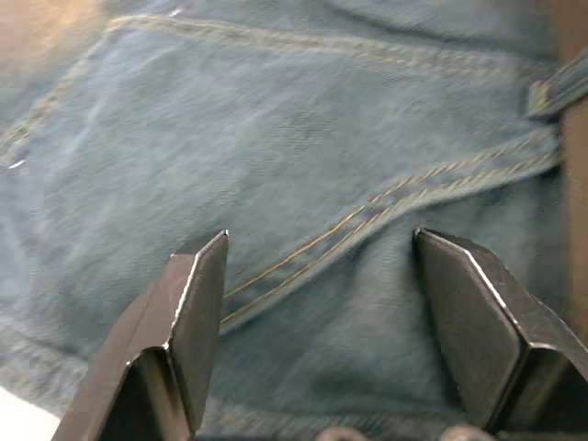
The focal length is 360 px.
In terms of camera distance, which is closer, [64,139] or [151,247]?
[151,247]

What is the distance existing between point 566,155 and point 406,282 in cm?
5.5

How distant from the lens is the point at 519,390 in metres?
0.061

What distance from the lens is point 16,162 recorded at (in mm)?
141

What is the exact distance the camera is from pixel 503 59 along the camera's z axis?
114 millimetres

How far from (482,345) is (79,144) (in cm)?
14.2

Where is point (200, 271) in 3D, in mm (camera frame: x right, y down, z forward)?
(-19, 11, 75)

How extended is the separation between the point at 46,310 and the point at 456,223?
12.5 cm

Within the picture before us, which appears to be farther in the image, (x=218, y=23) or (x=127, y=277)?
(x=218, y=23)

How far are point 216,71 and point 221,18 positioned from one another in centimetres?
2.7

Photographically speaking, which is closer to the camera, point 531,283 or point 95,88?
point 531,283

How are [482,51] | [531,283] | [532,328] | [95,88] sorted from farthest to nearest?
[95,88] > [482,51] > [531,283] > [532,328]

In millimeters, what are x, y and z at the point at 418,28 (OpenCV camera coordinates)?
(42, -64, 121)

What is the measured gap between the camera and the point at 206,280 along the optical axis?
0.254 feet

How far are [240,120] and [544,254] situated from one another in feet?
0.320

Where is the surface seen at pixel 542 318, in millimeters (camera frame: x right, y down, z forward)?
(43, 17, 62)

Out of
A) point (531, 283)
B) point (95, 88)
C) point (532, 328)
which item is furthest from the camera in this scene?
point (95, 88)

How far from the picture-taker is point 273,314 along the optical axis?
101mm

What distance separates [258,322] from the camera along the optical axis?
0.101 metres

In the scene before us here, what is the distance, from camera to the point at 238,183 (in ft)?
0.366

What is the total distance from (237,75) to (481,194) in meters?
0.091

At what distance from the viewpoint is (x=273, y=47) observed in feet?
0.435

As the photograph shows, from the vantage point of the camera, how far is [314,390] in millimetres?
94
